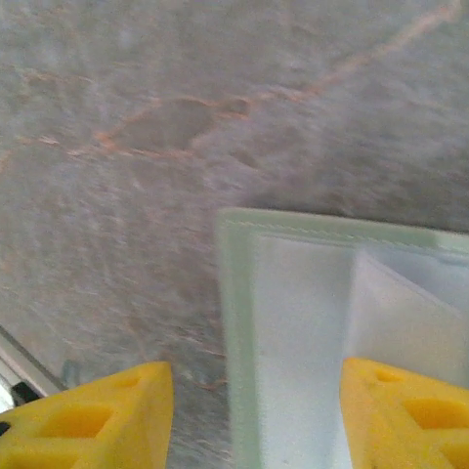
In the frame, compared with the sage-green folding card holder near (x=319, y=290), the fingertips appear lower.
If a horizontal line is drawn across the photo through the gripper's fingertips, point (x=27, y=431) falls below it.
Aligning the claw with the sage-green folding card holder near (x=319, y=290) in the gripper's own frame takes 18 mm to the right and 11 mm up.
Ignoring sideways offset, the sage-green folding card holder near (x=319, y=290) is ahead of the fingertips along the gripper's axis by 20 mm.
